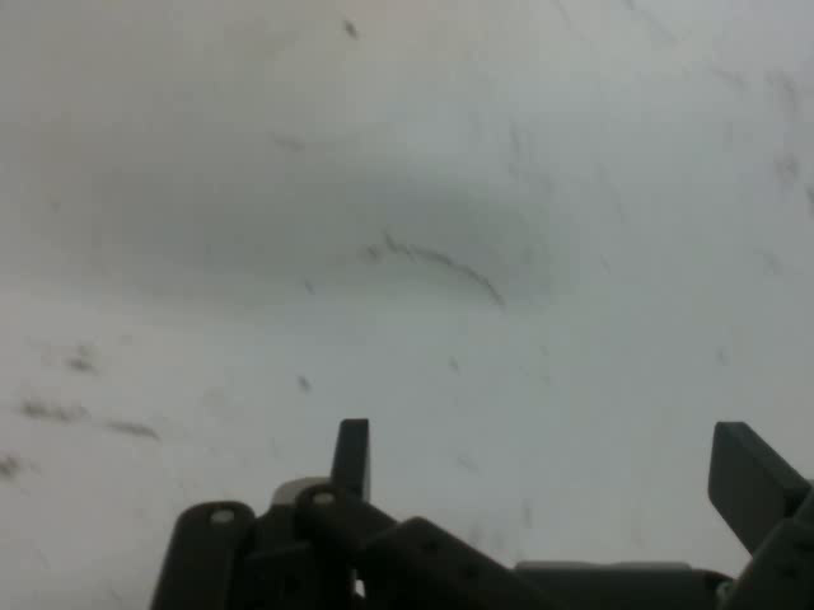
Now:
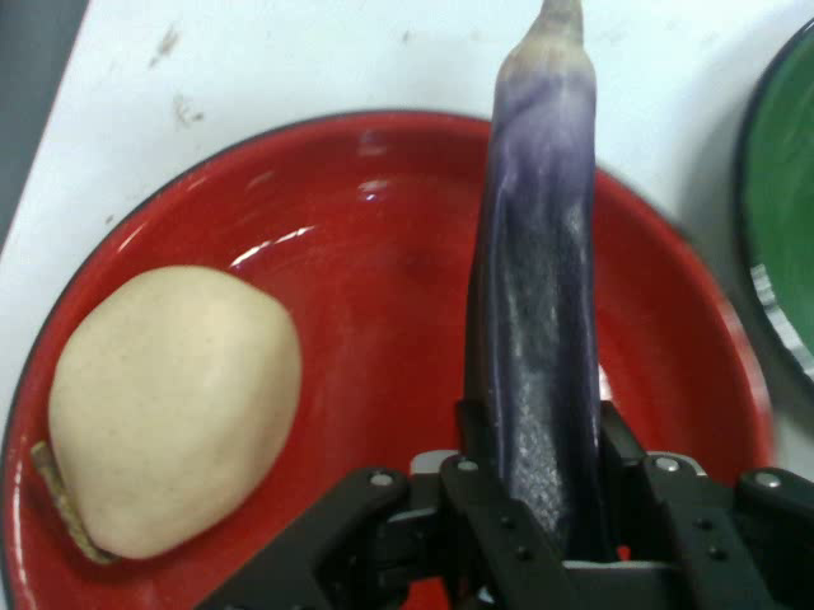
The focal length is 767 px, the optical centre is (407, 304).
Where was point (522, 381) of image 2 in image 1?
out of view
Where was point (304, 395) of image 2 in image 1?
out of view
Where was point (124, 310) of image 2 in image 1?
out of view
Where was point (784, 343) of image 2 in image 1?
out of view
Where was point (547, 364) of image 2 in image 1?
out of view
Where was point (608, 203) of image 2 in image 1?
out of view
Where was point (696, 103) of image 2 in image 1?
out of view
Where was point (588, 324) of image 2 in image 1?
out of view
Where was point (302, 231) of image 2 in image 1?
out of view
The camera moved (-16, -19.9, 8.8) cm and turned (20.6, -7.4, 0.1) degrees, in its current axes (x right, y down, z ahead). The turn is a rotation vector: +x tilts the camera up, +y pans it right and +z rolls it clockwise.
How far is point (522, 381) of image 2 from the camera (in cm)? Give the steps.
Match in image 1: out of view, so can't triangulate
Depth ≈ 16.4 cm
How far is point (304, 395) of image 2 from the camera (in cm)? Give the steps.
Match in image 1: out of view, so can't triangulate
Depth ≈ 28.7 cm
